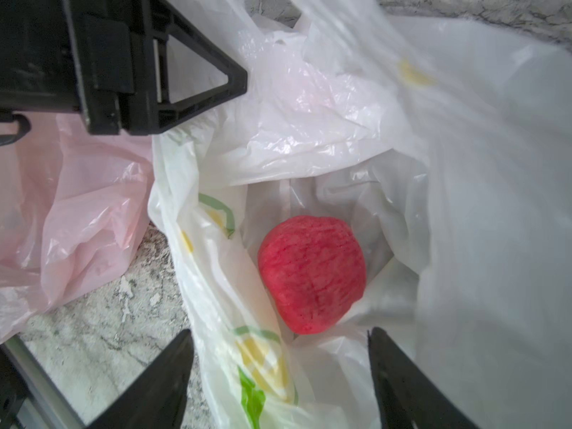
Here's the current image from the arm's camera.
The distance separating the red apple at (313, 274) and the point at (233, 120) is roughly one hundred seven millimetres.
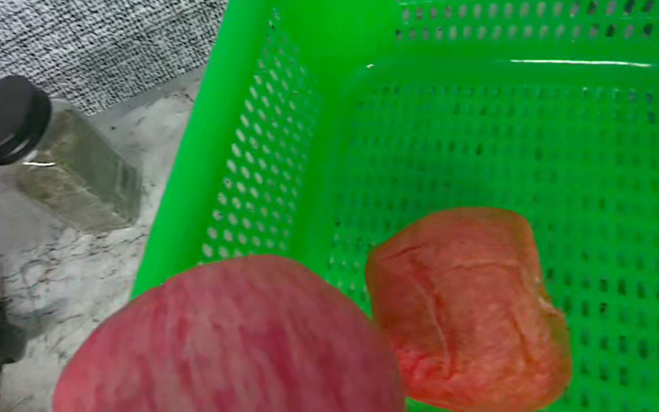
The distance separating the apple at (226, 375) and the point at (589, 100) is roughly two hundred sixty-four millimetres.
